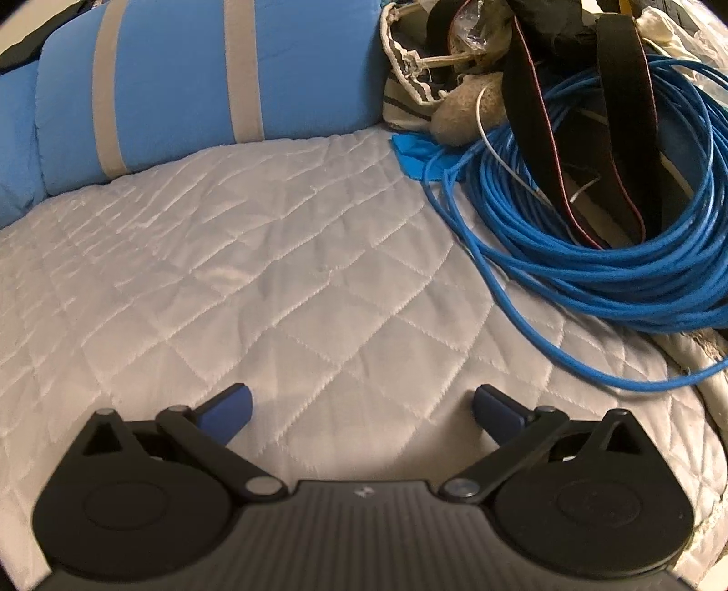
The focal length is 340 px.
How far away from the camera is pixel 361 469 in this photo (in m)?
0.125

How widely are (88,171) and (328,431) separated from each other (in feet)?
1.744

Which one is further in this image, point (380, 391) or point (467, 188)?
point (467, 188)

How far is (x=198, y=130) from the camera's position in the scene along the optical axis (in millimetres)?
368

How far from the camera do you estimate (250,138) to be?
0.392 metres

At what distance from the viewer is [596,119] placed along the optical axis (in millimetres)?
241

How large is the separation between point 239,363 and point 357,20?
1.437ft

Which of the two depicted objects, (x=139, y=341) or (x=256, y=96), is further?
(x=256, y=96)

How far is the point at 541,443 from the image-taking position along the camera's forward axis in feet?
0.227

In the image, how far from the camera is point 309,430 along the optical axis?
137 millimetres

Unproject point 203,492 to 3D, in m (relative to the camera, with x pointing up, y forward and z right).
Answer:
(-0.033, 0.051, -0.029)

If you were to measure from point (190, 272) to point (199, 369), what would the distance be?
8.9cm

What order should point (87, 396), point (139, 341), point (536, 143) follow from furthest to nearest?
point (536, 143) > point (139, 341) > point (87, 396)

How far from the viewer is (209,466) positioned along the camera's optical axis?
6.2 cm

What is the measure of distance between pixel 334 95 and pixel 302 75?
50mm

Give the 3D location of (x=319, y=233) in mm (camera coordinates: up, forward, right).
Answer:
(56, 245, -32)

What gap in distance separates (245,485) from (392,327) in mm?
132

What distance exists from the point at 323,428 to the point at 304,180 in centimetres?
24.9

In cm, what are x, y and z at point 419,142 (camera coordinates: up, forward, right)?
(18.7, 34.2, 6.2)

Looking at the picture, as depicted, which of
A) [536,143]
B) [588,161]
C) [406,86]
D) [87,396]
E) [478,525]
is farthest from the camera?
[406,86]

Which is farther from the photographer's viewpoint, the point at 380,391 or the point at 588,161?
the point at 588,161

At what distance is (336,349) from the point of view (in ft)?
0.551

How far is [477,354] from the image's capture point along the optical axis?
16.8 centimetres
